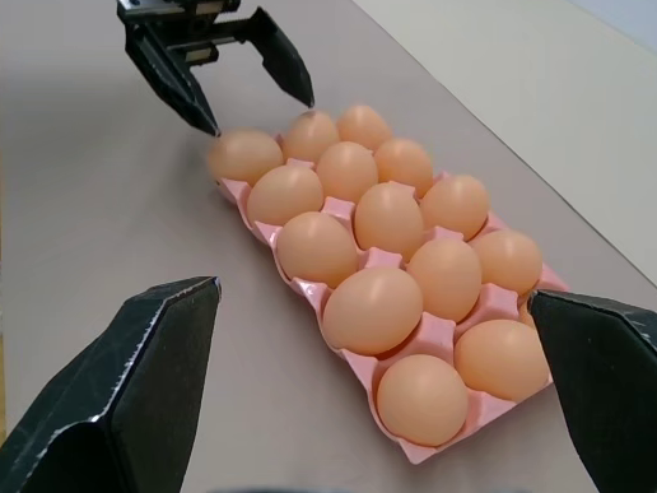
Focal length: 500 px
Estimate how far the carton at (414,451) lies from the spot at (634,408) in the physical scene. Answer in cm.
~14.8 centimetres
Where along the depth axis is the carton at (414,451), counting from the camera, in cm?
The carton at (414,451) sits about 20.2 centimetres away.
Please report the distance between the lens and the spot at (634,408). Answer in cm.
Close to 6.8 centimetres.
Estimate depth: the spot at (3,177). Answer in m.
About 0.335 metres from the camera.
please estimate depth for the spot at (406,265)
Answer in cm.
27.3 centimetres, roughly.
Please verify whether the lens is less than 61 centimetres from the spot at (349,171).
yep
